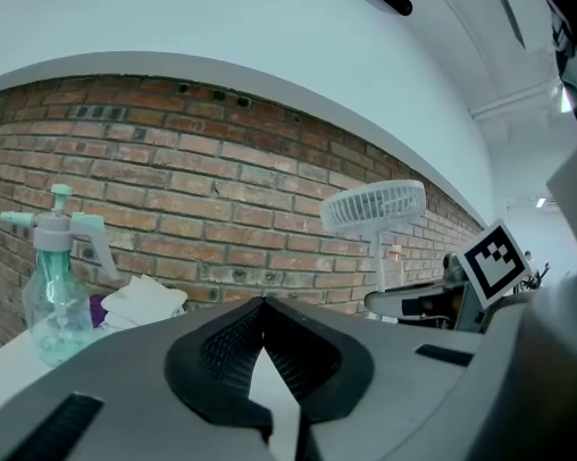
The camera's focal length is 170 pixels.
Estimate the extra distance from the camera to the spot at pixel (136,127) compared with the fan at (375,203). -> 0.14 m.
For the spot at pixel (335,209) and the spot at pixel (168,355), whose distance to the camera is larger? -> The spot at pixel (335,209).
Between the spot at pixel (168,241) and the spot at pixel (264,176), which is nearer the lens? -> The spot at pixel (168,241).
